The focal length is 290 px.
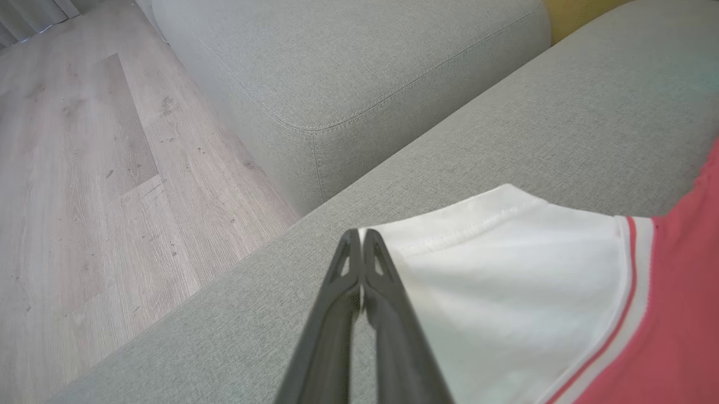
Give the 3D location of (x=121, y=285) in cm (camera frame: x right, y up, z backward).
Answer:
(-57.2, -20.2, -67.0)

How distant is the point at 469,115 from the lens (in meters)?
0.32

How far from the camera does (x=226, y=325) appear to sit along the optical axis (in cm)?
20.9

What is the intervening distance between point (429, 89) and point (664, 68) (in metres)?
0.26

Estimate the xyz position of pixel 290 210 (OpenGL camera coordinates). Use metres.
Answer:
(-0.172, -0.021, -0.727)

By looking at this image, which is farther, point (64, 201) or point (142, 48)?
point (142, 48)

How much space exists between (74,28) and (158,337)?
2.97 meters

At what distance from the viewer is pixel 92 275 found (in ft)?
2.29

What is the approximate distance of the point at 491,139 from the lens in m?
0.27

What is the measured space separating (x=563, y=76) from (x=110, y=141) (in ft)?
4.45

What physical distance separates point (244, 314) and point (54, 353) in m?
0.75

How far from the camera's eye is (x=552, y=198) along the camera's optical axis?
0.695 feet

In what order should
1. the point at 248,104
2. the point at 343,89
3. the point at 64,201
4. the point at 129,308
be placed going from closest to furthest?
1. the point at 343,89
2. the point at 248,104
3. the point at 129,308
4. the point at 64,201

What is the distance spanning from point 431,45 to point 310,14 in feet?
0.75

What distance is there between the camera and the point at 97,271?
705mm

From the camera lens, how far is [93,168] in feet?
3.16

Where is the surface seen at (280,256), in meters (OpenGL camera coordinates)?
(-0.067, -0.046, -0.244)

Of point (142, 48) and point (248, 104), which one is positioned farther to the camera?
point (142, 48)

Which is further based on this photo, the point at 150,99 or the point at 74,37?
the point at 74,37

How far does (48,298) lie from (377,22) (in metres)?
0.99

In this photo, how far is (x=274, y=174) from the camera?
482 mm

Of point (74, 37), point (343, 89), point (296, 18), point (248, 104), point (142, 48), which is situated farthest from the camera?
point (74, 37)

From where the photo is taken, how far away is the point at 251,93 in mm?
454
